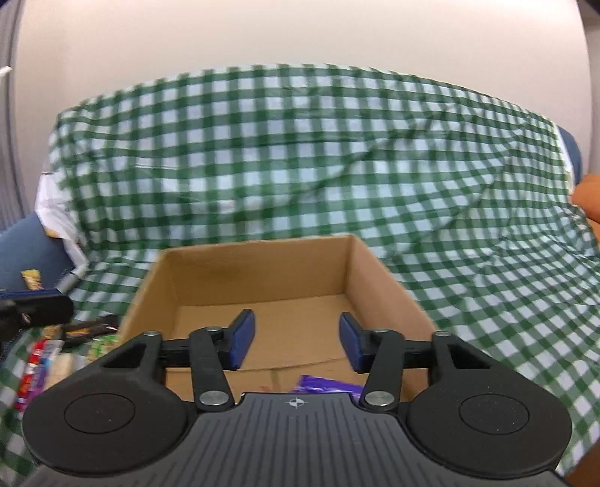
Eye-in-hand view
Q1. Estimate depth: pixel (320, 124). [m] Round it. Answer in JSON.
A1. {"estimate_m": 0.60}

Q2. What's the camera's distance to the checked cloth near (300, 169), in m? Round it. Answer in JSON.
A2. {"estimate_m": 0.61}

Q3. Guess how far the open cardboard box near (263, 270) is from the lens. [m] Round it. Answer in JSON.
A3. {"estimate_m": 0.41}

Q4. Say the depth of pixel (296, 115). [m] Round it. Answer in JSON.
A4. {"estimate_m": 0.59}

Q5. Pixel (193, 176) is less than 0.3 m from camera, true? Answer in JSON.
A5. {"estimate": false}

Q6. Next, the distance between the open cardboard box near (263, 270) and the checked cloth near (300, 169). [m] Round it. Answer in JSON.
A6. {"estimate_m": 0.30}

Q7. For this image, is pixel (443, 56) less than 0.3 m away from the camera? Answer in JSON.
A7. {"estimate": false}

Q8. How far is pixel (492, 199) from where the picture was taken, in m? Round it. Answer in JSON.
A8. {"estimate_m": 0.66}

